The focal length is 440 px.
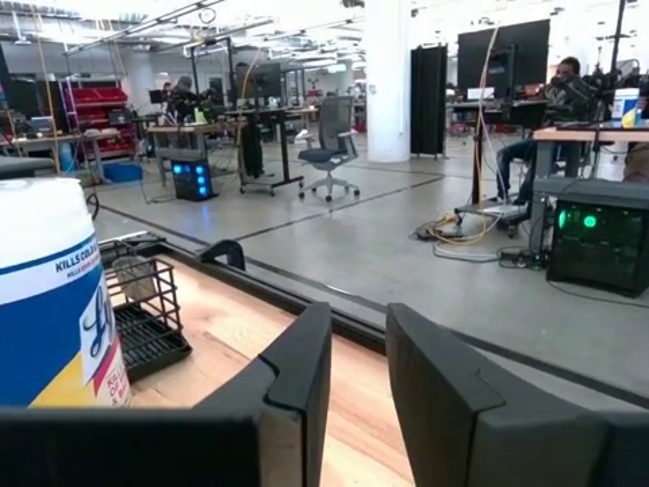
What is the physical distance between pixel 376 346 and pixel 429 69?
5992mm

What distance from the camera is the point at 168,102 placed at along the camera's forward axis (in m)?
5.634

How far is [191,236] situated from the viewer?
12.670 feet

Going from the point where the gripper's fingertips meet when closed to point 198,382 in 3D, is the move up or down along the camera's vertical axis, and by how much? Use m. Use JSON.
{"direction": "down", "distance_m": 0.115}

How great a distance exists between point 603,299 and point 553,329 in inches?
21.87

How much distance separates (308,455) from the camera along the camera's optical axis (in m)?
0.067

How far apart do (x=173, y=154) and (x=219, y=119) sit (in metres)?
0.743

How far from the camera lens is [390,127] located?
5.941 metres

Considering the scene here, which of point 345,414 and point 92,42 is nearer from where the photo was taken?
point 345,414

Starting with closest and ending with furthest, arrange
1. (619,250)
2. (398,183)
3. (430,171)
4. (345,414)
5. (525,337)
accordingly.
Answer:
1. (345,414)
2. (525,337)
3. (619,250)
4. (398,183)
5. (430,171)

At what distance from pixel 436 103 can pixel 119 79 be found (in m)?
4.240

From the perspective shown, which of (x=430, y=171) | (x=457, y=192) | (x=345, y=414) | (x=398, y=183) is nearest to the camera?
(x=345, y=414)

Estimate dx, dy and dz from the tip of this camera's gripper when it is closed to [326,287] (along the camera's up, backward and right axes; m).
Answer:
(-0.262, -2.693, 0.002)

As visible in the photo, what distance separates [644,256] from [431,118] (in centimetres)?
385.8

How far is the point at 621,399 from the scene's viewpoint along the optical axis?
5.736 feet

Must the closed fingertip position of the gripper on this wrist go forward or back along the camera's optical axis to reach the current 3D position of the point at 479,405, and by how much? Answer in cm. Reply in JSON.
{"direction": "back", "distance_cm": 4.9}

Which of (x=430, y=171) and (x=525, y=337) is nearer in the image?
(x=525, y=337)

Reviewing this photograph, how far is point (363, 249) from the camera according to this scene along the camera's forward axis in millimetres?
3430

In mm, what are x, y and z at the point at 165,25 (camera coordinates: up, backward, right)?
(2914, -5773, -2124)

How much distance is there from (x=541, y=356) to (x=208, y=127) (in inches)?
181.98

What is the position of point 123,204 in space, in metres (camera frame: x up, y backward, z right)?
(0.448, -5.035, -2.336)

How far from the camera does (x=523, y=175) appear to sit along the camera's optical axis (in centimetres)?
387.4

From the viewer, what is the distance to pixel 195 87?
5891 millimetres

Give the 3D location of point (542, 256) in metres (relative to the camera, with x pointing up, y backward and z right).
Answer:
(-0.091, -3.107, 1.543)

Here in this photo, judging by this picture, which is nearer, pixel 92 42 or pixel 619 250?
pixel 619 250

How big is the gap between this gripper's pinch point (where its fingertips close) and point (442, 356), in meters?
0.036

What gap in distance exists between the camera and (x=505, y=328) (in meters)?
2.290
